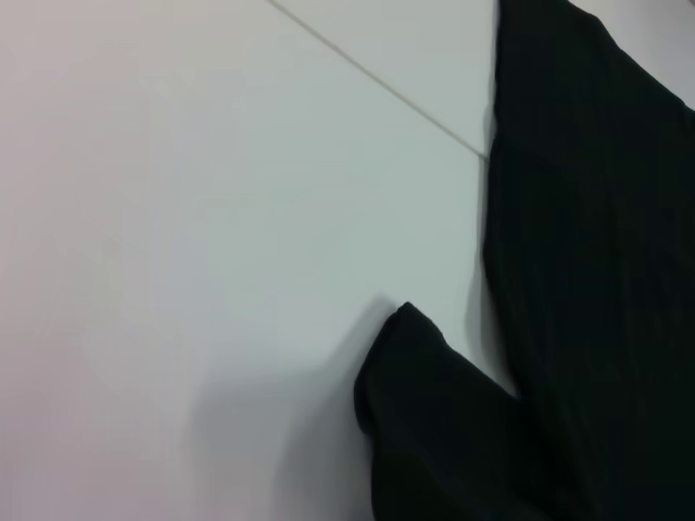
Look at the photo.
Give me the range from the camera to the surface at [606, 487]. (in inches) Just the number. 11.8
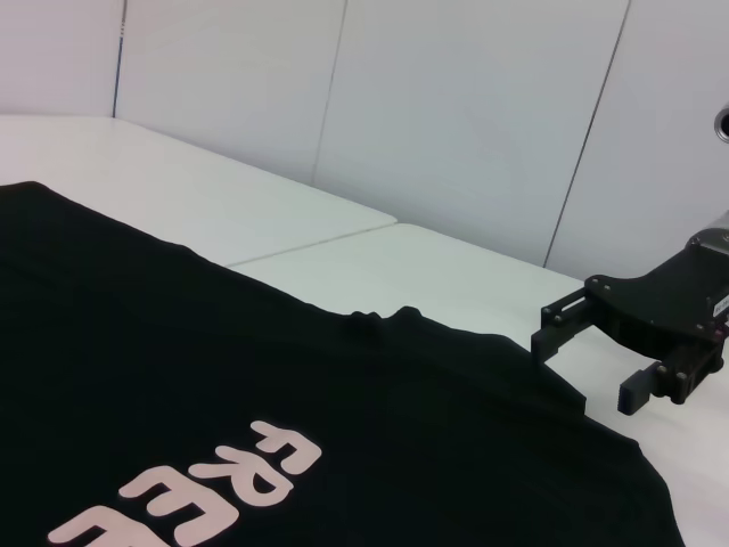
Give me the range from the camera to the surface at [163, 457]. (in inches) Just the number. 14.0
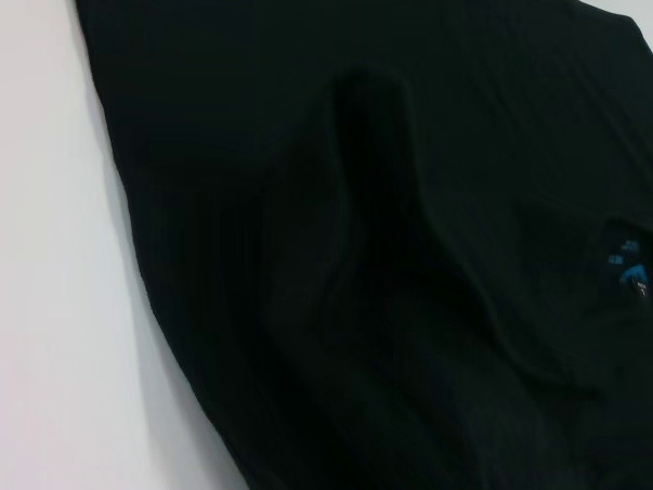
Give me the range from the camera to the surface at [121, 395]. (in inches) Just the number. 7.6
